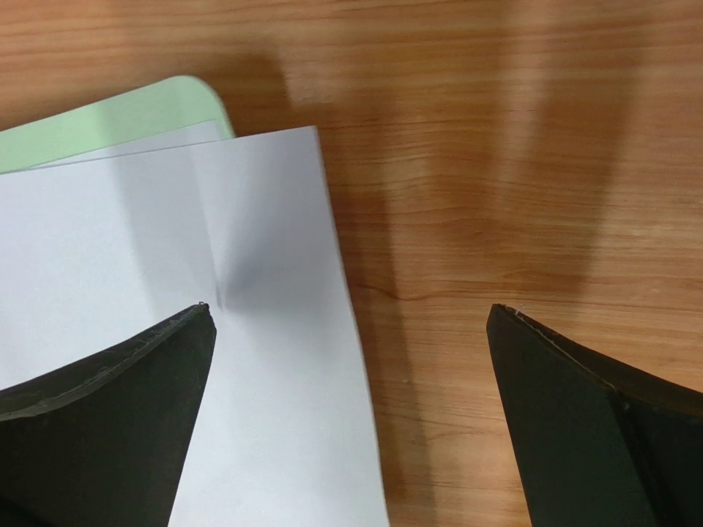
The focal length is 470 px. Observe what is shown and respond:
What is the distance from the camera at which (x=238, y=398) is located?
0.208 meters

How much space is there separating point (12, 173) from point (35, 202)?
13 millimetres

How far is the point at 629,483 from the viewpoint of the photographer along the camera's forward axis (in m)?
0.072

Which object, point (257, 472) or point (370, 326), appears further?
point (257, 472)

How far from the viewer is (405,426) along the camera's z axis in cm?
19.8

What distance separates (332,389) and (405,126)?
4.35 inches

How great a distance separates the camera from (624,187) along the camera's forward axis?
0.138m

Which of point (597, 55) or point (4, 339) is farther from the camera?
point (4, 339)

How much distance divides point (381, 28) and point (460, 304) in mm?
93

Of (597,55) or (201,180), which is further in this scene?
(201,180)

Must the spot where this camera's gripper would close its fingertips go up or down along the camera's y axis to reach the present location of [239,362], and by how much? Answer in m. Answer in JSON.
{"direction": "down", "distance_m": 0.025}

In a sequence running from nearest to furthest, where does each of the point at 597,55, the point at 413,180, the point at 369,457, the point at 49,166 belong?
the point at 597,55, the point at 413,180, the point at 49,166, the point at 369,457

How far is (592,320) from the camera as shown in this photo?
15.9 centimetres

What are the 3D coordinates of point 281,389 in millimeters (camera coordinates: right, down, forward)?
(-30, 53, 201)

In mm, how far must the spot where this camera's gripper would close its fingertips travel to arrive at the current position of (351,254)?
26

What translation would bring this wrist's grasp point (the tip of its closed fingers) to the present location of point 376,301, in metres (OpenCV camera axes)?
(0.010, -0.003, 0.024)

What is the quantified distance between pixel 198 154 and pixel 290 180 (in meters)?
0.033

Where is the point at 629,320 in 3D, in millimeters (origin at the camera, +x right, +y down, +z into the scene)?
(92, 19, 156)

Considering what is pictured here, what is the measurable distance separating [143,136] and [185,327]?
75 millimetres

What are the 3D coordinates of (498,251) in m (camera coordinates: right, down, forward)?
(0.048, -0.004, 0.155)

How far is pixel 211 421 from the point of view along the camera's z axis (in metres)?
0.217

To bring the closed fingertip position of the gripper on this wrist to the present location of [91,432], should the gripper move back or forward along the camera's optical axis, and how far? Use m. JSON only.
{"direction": "back", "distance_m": 0.068}

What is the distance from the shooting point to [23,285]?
0.677ft

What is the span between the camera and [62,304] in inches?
8.11

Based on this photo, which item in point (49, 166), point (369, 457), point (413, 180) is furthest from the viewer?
point (369, 457)

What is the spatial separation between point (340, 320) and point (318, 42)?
97 millimetres

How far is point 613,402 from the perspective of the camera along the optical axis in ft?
0.251
